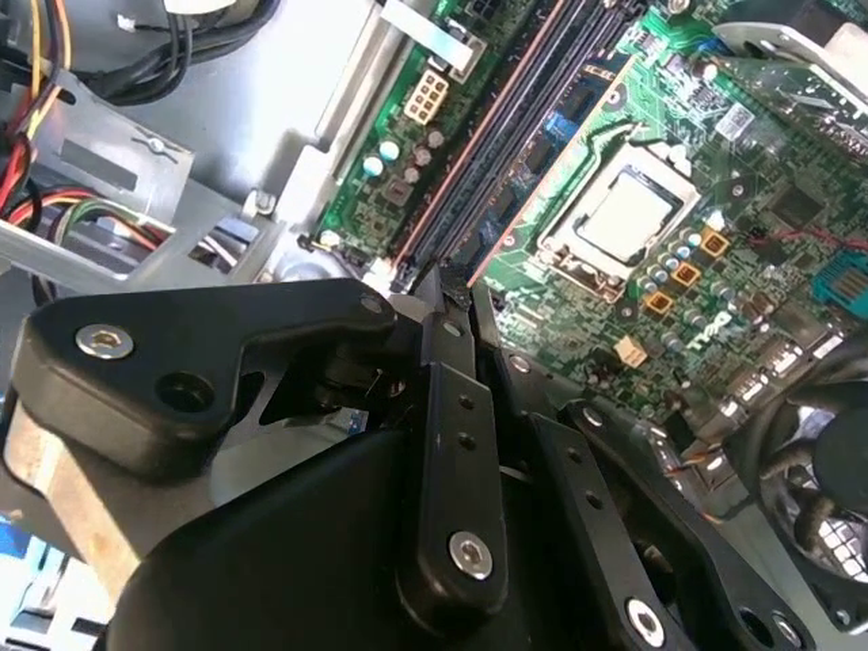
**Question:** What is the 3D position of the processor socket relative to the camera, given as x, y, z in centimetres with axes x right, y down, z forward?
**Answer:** 9.3, -5.6, 24.1

